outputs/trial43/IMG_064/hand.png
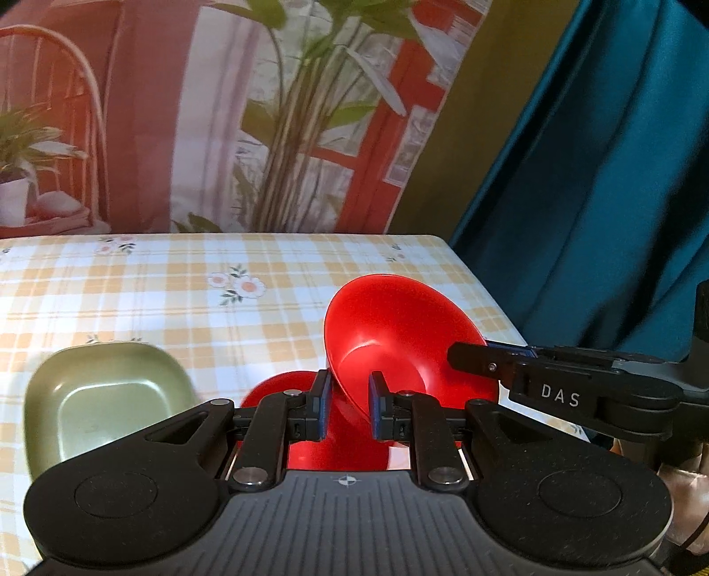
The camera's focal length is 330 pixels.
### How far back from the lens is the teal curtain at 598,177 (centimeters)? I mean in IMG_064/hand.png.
32.8 cm

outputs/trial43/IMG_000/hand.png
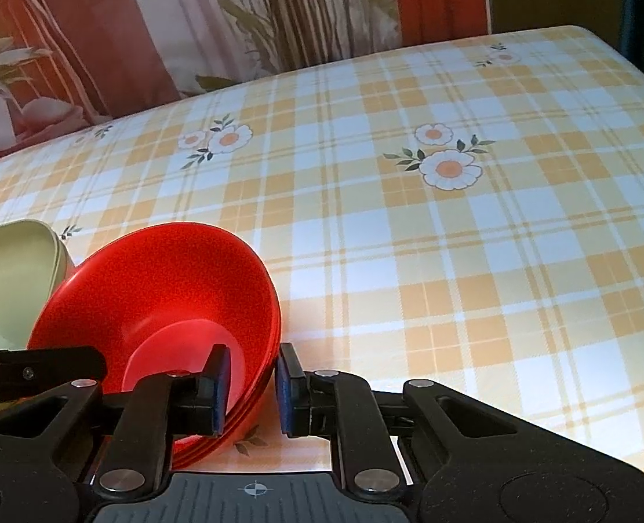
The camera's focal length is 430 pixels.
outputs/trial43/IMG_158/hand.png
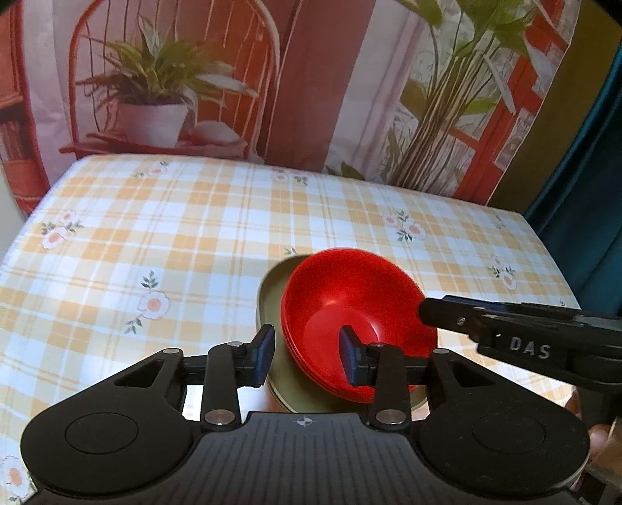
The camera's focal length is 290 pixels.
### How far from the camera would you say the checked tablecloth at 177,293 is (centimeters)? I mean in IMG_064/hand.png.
34.7 cm

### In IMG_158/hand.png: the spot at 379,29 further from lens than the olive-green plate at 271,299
Yes

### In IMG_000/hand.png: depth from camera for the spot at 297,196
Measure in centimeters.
28.2 cm

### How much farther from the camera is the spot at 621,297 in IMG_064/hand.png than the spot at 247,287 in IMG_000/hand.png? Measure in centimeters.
16.3 cm

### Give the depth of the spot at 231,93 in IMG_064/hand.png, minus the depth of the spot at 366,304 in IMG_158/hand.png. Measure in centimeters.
14.1 cm

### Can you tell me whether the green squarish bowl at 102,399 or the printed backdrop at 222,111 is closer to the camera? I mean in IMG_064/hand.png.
The green squarish bowl

